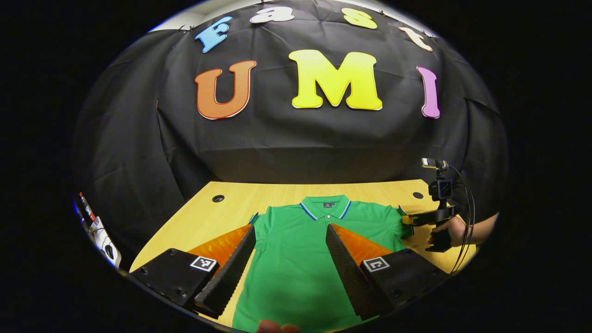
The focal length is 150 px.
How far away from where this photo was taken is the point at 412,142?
0.458 metres

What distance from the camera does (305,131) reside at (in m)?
0.508

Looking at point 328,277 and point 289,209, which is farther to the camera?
point 289,209

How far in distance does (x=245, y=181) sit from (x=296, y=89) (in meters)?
0.477

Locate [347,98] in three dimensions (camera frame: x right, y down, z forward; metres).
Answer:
(0.184, -0.280, 0.438)

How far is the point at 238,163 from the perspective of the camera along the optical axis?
594 millimetres

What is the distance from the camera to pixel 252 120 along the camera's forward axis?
514 millimetres

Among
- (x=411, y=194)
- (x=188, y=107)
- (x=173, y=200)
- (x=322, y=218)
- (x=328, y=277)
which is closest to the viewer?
(x=328, y=277)

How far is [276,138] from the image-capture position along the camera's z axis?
1.743 feet

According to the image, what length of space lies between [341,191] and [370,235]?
0.844 ft

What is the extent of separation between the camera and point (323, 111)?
472 mm

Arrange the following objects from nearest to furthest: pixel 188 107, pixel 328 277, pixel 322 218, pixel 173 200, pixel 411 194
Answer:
pixel 328 277 → pixel 322 218 → pixel 411 194 → pixel 188 107 → pixel 173 200

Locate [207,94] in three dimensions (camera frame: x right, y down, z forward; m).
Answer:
(-0.374, -0.365, 0.476)

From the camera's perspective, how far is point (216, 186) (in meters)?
0.609

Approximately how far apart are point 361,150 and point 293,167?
0.890 feet

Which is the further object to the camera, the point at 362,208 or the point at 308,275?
the point at 362,208

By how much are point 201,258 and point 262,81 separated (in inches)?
23.07

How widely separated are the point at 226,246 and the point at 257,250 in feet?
0.811

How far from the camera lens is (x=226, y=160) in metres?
0.590

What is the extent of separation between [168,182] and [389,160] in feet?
3.396

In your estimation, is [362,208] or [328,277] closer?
[328,277]

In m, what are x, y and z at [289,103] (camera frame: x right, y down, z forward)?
(-0.018, -0.265, 0.476)

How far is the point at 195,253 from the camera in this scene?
0.074 metres
